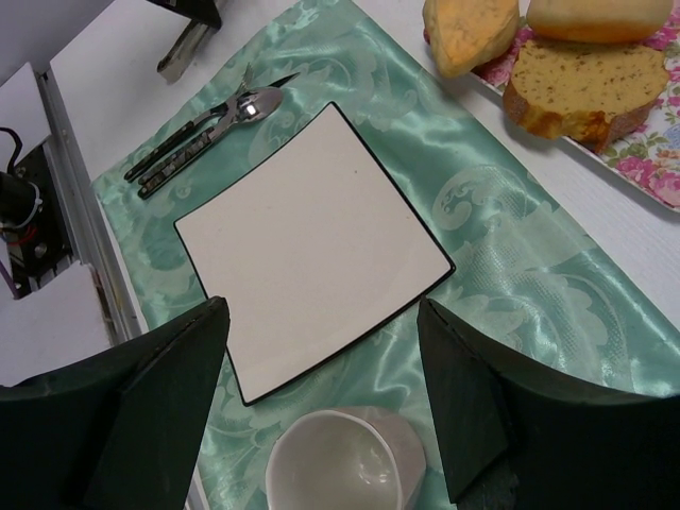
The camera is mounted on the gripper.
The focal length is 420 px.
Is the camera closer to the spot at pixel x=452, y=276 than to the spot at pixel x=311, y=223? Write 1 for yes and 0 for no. 1
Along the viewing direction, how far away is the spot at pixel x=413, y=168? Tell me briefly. Roughly 38.0 centimeters.
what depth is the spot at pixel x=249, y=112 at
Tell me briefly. Estimated at 47.2 centimeters.
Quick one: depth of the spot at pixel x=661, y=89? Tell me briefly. Its depth is about 30.3 centimeters.
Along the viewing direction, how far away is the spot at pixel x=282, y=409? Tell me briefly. Roughly 36.4 centimeters from the viewpoint.
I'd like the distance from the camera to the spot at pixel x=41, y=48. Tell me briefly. It's roughly 69.3 centimeters from the lens.
